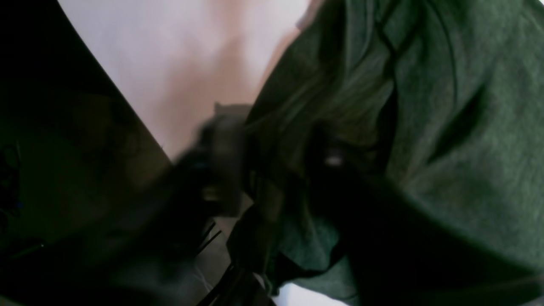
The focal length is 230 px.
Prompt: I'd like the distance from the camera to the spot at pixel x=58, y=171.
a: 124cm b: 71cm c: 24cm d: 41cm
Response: a

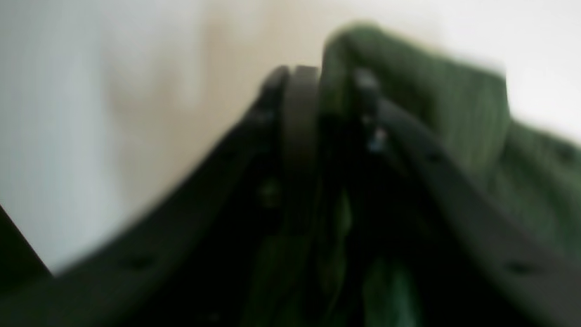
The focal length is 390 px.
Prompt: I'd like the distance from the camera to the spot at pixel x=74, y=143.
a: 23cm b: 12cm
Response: a

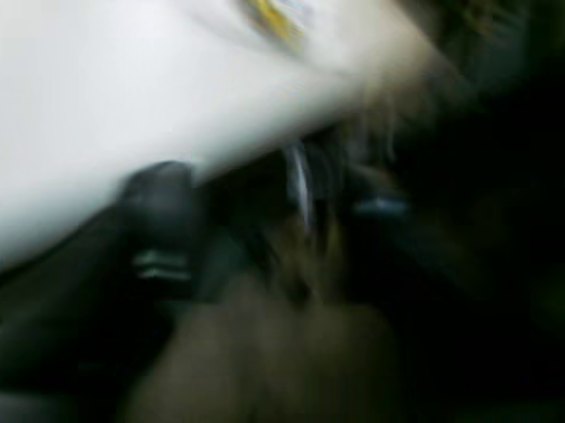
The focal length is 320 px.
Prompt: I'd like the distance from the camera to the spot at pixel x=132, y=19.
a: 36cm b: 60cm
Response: a

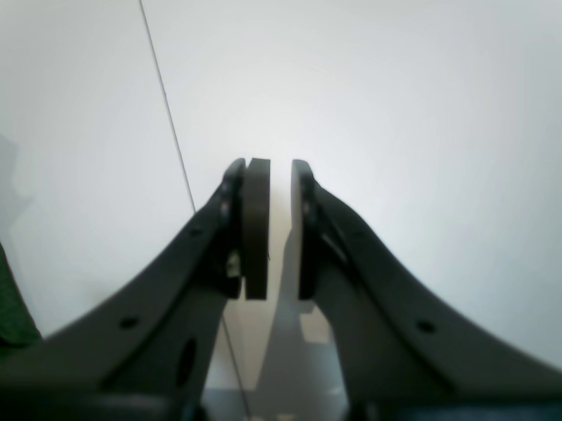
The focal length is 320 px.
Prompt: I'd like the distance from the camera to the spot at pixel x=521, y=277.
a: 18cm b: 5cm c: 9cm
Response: a

